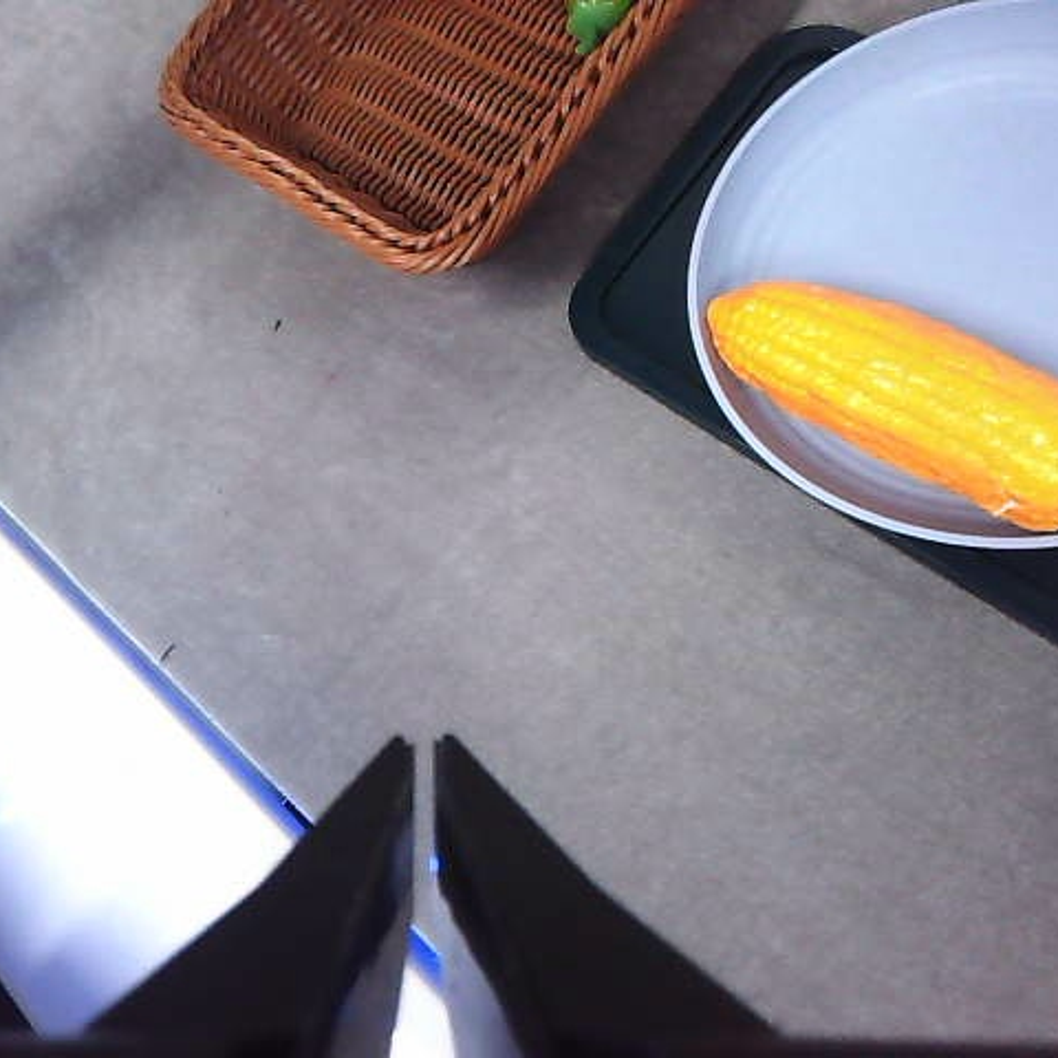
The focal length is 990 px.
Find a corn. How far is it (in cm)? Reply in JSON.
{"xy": [909, 397], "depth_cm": 31.1}
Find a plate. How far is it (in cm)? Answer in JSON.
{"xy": [887, 155], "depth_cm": 37.3}
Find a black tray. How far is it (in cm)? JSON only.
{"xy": [666, 331], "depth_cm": 39.1}
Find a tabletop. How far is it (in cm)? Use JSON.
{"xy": [424, 488], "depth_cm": 41.2}
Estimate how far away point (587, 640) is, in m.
0.368
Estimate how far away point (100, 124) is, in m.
0.552
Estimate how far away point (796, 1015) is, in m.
0.310
